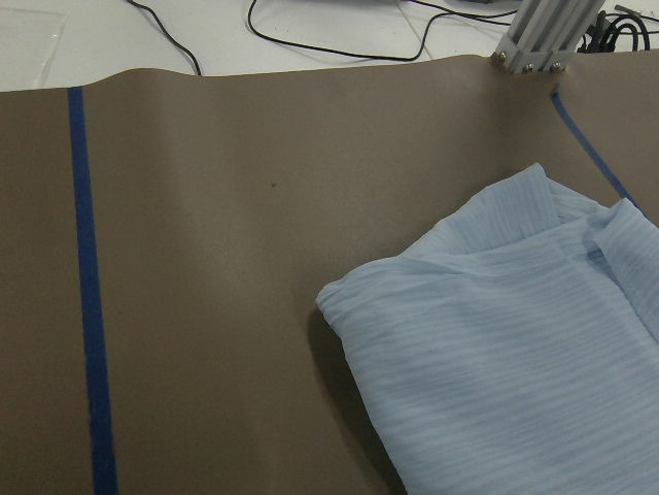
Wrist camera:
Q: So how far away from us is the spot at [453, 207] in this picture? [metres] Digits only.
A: 0.350
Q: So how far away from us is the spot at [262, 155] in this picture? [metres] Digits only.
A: 0.345
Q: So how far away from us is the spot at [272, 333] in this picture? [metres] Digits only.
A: 0.273
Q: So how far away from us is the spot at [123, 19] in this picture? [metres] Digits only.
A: 0.567
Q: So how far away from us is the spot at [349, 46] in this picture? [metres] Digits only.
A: 0.614
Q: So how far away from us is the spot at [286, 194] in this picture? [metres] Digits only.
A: 0.329
